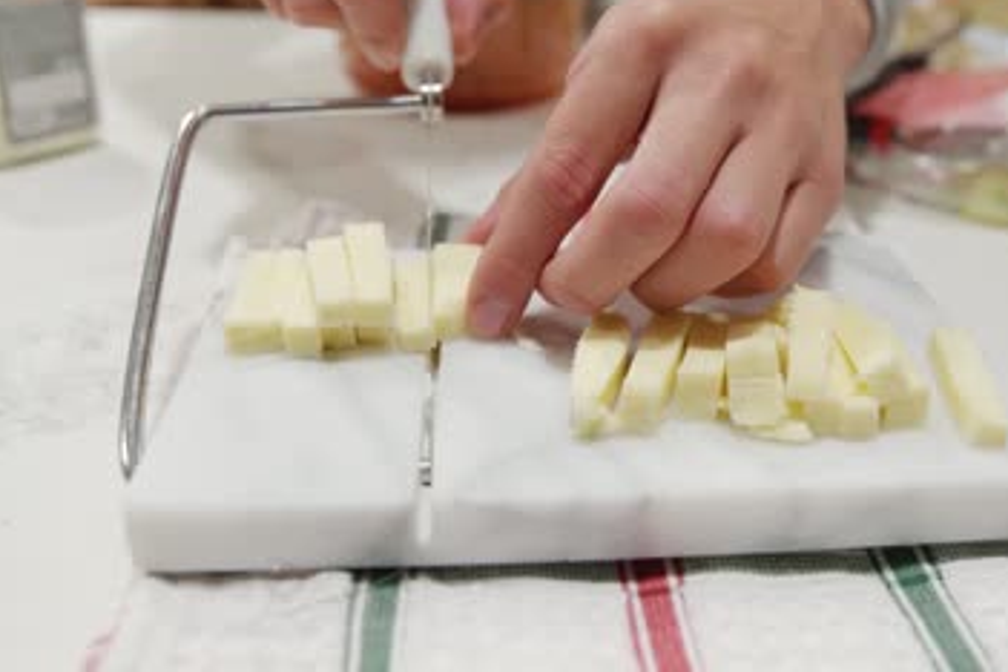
Is the cheese slicer or is the white marble cutting board the farther one from the camera?
The cheese slicer
Edge to edge, how wide is the sliced cheese block at (598, 371)?
1.0cm
If I'm looking through this camera, how far away is the sliced cheese block at (598, 371)?
37.8cm
